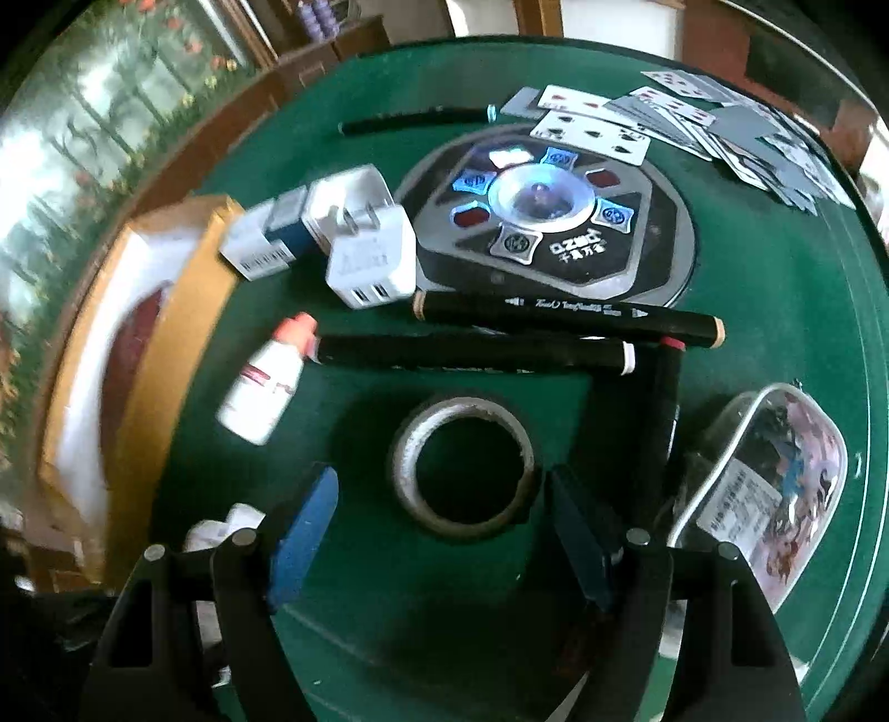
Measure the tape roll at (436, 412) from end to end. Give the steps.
Actual span ~ 5.3 cm
Edge pixels: (392, 482), (533, 451)
Apparent span = sqrt((533 - 392)**2 + (482 - 451)**2) = 144 px
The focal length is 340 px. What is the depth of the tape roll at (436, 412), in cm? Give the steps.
Distance = focal length * actual span / apparent span = 340 * 5.3 / 144 = 12.5 cm
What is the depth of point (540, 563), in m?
0.117
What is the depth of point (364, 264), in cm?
15.5
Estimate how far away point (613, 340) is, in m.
0.128
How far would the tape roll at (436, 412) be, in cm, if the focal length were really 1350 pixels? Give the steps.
Distance = focal length * actual span / apparent span = 1350 * 5.3 / 144 = 49.7 cm
